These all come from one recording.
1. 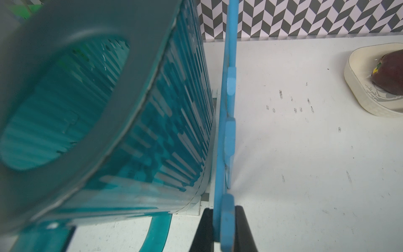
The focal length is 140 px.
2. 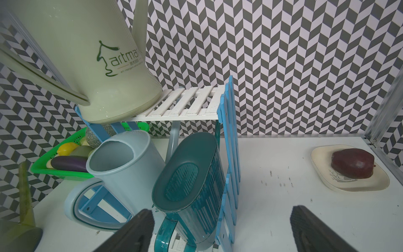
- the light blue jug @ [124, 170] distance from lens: 219 millimetres
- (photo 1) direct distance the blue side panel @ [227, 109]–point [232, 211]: 53 millimetres
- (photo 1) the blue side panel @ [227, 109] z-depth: 90 millimetres
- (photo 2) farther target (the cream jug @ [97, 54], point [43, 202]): point [43, 202]
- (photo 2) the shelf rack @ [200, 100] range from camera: 214 millimetres
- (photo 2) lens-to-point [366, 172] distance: 337 millimetres
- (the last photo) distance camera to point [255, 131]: 584 millimetres
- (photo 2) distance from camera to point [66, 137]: 567 millimetres
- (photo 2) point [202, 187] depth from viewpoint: 212 millimetres
